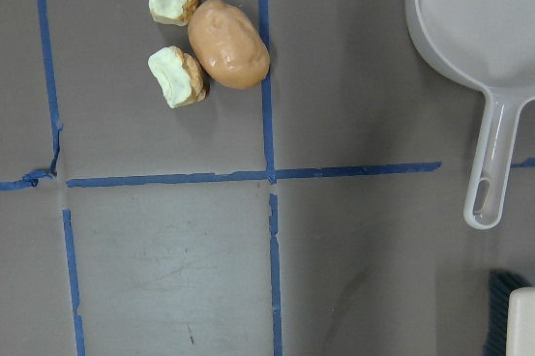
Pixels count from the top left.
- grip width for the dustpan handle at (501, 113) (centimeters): 3.2
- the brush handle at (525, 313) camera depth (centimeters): 45.2
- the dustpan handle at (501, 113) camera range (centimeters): 41.3
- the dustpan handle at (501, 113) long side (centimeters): 12.6
